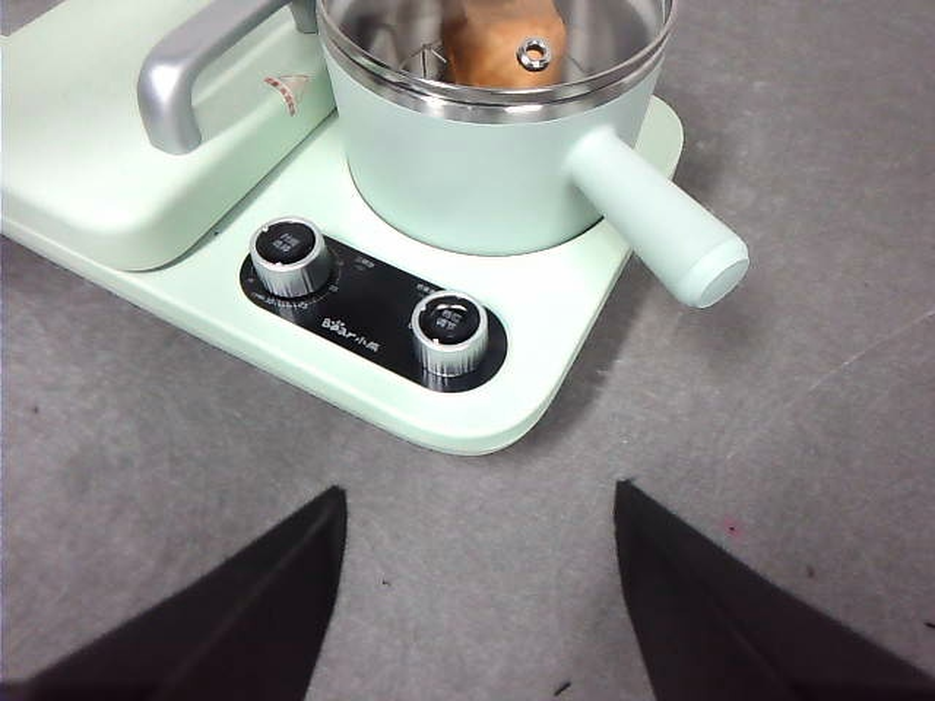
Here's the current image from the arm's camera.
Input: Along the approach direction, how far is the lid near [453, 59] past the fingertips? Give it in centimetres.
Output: 24.0 cm
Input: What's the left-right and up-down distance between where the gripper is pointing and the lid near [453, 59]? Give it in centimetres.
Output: 1.3 cm left, 8.7 cm up
